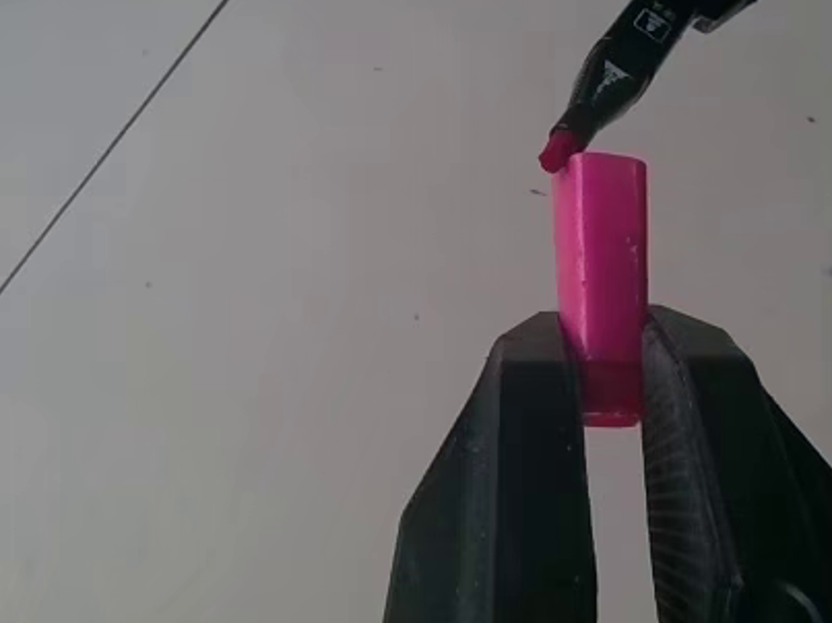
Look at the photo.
the pink cap near (601, 188) real-world length: 3cm
width (the pink cap near (601, 188)): 1cm
sensor-to-pink cap near (601, 188) distance: 10cm
